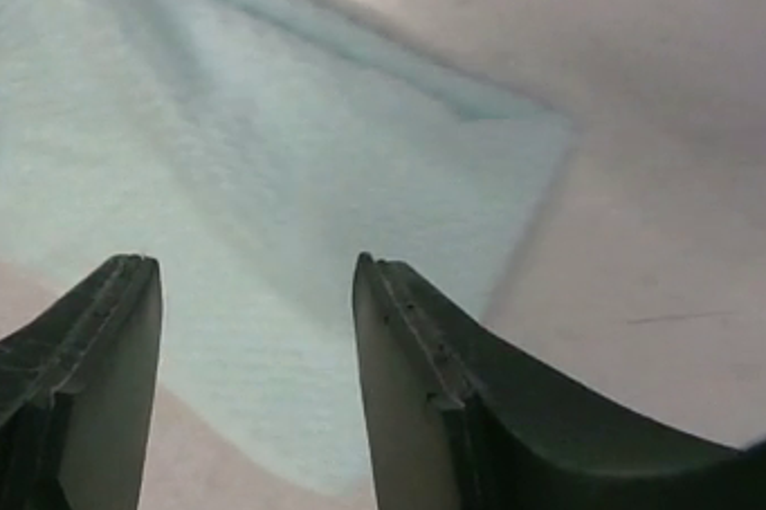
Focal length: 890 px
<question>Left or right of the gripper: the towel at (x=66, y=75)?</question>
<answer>left</answer>
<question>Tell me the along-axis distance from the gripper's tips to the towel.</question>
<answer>94 mm</answer>
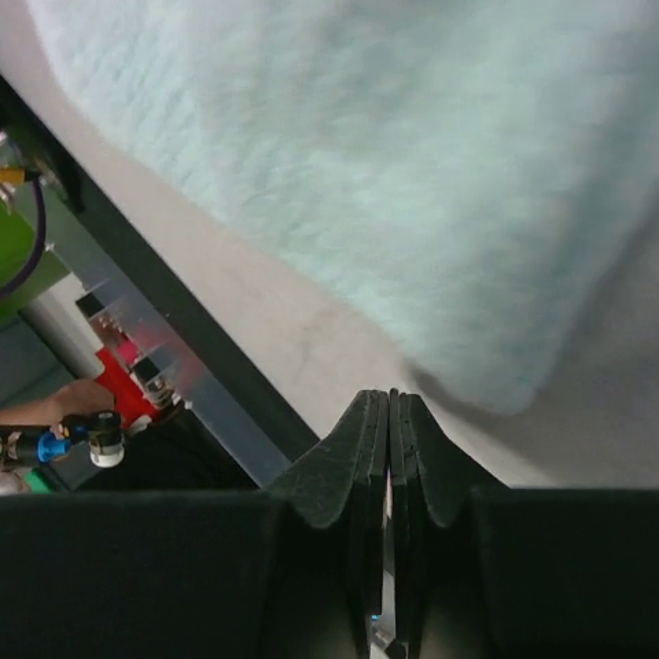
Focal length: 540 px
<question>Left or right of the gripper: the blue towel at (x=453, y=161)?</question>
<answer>right</answer>
